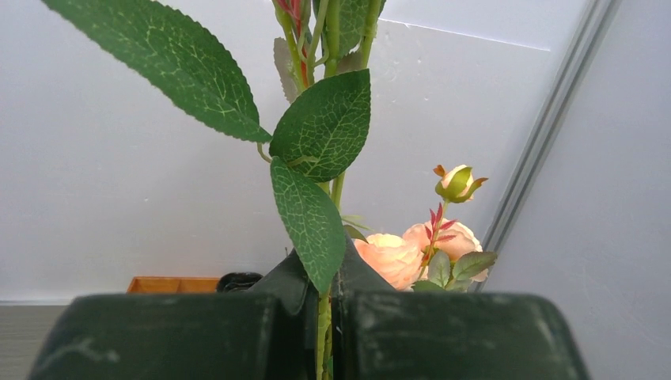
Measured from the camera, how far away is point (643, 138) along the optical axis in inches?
18.76

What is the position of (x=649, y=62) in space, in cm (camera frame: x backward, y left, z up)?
(-47.9, -44.9, 18.6)

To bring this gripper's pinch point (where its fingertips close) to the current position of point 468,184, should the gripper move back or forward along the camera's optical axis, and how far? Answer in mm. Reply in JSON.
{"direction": "forward", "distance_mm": 113}

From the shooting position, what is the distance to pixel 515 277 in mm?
689

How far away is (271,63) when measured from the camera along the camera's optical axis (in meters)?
0.542

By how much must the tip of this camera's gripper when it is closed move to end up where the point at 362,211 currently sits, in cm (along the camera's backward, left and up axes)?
(-53.9, -6.6, -1.6)

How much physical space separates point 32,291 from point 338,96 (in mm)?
845

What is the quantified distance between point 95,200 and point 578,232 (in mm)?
828

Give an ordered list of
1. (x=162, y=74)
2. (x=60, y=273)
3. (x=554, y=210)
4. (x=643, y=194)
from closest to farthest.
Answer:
(x=162, y=74) < (x=643, y=194) < (x=554, y=210) < (x=60, y=273)

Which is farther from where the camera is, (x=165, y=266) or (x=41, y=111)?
(x=165, y=266)

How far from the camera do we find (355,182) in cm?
65.4

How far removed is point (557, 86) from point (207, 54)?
0.691m

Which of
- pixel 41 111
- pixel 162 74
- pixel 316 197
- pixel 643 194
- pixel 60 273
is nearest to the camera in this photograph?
pixel 162 74

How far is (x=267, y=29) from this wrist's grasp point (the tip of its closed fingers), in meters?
0.466

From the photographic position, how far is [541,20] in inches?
22.13

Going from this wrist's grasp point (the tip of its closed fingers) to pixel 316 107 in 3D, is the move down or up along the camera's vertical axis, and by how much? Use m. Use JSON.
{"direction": "up", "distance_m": 0.043}

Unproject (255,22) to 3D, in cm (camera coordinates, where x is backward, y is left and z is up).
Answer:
(-51.1, 11.3, 25.8)

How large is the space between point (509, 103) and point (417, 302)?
2.263 feet

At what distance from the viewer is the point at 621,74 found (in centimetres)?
51.3

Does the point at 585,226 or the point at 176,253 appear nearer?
the point at 585,226

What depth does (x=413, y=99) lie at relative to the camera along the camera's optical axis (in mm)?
594

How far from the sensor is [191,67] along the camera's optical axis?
84 mm

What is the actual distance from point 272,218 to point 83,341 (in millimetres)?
643

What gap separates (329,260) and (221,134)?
53.2 cm

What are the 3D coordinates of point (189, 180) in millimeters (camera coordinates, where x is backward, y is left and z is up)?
(-605, 252, 26)

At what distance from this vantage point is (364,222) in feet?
2.295

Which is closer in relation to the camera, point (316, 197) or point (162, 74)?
point (162, 74)
